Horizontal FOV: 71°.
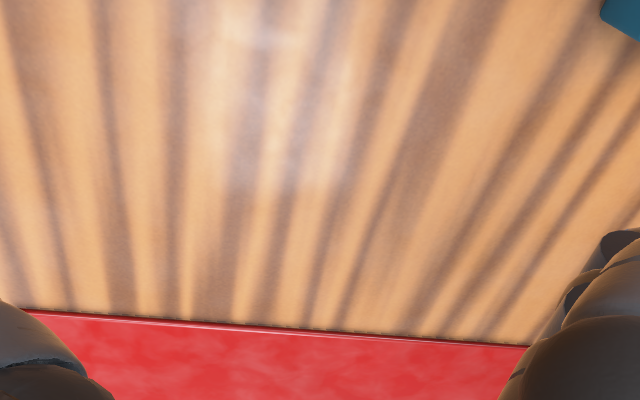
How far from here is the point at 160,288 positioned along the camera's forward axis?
0.415 m

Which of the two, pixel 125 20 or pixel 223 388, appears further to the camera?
pixel 223 388

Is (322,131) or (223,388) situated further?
(223,388)

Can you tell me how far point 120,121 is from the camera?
308 mm

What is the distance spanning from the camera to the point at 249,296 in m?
0.427

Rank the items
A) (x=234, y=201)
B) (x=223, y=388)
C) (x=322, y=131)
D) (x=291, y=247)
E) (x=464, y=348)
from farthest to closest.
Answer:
(x=223, y=388) → (x=464, y=348) → (x=291, y=247) → (x=234, y=201) → (x=322, y=131)

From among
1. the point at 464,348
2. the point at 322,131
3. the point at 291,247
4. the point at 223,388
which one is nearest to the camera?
the point at 322,131

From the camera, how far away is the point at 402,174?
1.128 ft

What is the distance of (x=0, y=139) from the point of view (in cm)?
31.4

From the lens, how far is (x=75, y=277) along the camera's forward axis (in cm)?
40.3

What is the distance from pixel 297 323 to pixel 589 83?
0.326 m

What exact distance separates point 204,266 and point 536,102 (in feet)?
0.970

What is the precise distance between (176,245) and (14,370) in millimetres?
336

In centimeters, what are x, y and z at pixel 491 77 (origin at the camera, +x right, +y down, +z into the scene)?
(11.3, -8.1, 29.7)

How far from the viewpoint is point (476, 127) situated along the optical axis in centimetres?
32.0

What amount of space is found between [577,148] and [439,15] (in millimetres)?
154

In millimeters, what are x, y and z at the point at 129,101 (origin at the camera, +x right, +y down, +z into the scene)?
(-127, -66, 299)

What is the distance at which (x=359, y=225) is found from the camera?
1.230ft

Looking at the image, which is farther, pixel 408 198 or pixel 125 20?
pixel 408 198

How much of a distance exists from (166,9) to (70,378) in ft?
0.827

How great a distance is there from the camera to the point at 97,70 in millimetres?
285

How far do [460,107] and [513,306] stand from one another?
0.240 meters

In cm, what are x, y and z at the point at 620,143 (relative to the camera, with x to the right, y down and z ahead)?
(22.2, -4.2, 33.3)
